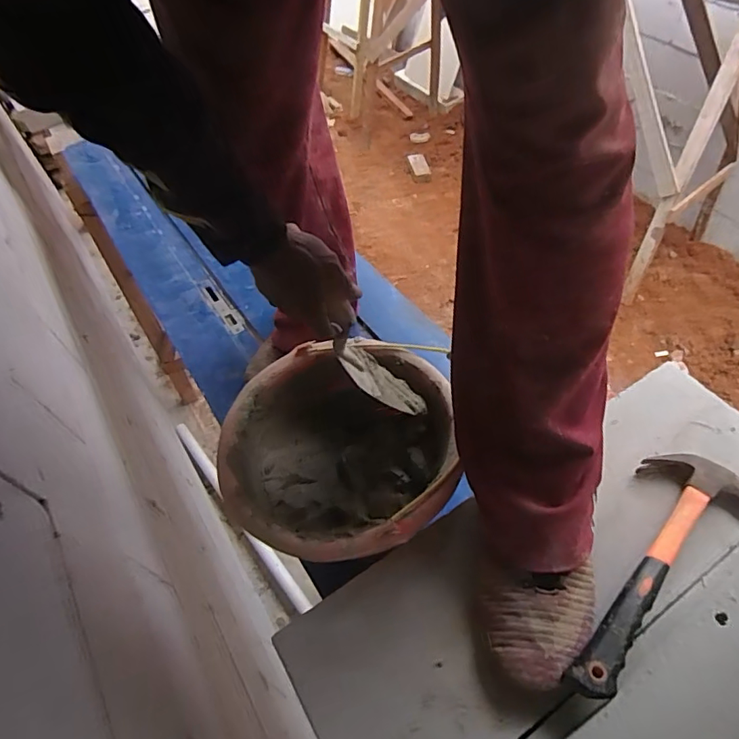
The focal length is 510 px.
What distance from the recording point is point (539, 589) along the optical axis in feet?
1.581

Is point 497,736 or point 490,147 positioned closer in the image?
point 490,147

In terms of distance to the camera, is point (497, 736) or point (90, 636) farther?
point (90, 636)

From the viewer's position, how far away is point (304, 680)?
498mm

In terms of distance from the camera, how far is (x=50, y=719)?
0.409 m

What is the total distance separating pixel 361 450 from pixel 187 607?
53.7 centimetres

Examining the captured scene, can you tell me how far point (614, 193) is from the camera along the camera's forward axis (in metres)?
0.340

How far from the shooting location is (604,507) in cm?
56.2

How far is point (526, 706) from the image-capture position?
47.1cm

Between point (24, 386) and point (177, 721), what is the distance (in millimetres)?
516

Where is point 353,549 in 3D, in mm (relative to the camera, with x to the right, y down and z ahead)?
(-16, 183, 520)

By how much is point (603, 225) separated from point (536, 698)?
420mm

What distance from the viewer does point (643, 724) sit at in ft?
1.317

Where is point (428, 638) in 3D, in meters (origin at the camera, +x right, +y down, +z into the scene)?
(0.059, 0.270, 0.514)

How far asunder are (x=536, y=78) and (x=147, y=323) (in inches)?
79.80

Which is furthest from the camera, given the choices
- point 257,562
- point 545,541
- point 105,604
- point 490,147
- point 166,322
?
point 257,562

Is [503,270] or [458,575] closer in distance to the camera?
[503,270]

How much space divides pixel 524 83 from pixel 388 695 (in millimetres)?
518

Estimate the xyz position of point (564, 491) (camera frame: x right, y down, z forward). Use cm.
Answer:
(18.1, 11.3, 47.5)

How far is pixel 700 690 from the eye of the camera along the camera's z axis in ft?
1.328

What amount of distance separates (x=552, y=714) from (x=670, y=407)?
15.19 inches

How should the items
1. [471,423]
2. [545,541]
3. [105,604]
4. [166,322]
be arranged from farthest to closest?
[166,322], [105,604], [471,423], [545,541]

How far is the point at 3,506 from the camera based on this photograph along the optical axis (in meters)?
0.516
